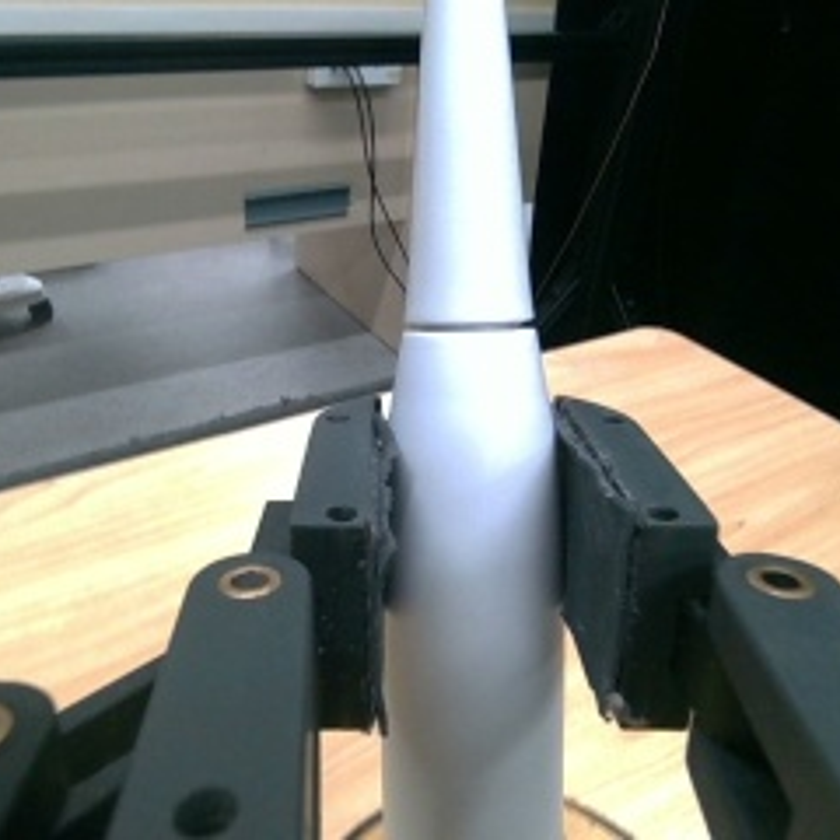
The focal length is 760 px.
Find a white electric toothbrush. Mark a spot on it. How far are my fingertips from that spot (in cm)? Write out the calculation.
Where the fingertips would meet: pixel (456, 434), depth ≈ 11.2 cm
White electric toothbrush: pixel (474, 635), depth ≈ 9.0 cm
Forward = object depth - fingertip depth = 9.0 - 11.2 = -2.2 cm
Right of the fingertips ≈ 0.0 cm
Down from the fingertips ≈ 2.3 cm
Distance = √(forward² + right² + down²) = √((-2.2)² + 0.0² + 2.3²) = 3.2 cm
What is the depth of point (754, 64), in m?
1.21
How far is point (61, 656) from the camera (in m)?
0.29
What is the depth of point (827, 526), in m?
0.38
